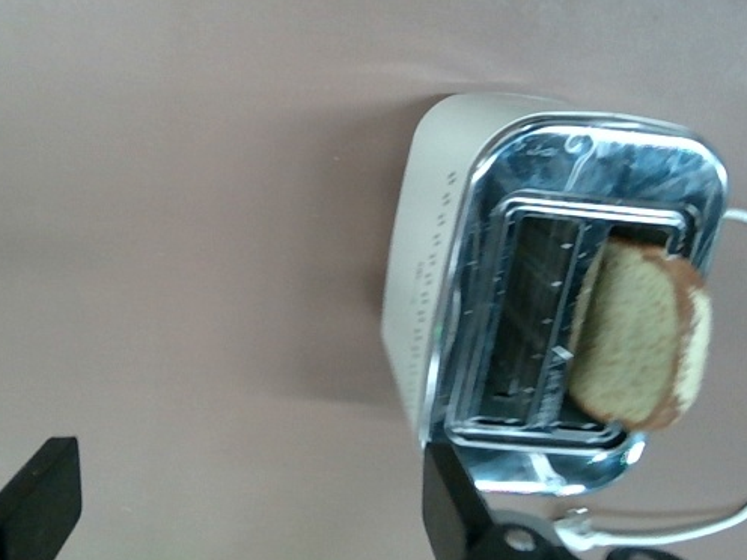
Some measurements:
> What planar nudge makes the fingers point straight at the toaster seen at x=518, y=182?
A: 133 mm right / 74 mm down
B: 133 mm left / 74 mm down
C: 133 mm right / 74 mm up
D: 133 mm left / 74 mm up
C
> After going 400 mm forward, am I still short of the toaster?
A: No
B: Yes
A
> Tell me how far the end effector's fingertips are from the bread slice.
A: 256 mm
B: 132 mm
C: 499 mm
A
